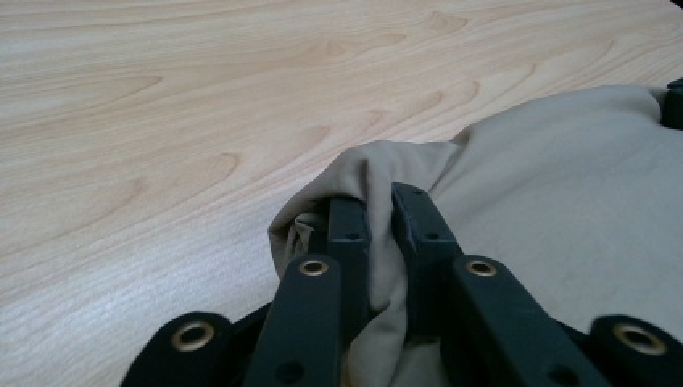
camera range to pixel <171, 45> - 19.9 centimeters
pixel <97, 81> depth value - 17.5 centimeters
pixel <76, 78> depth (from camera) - 17.3 centimeters
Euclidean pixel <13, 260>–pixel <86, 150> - 5.2 centimeters
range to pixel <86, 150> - 15.3 centimeters
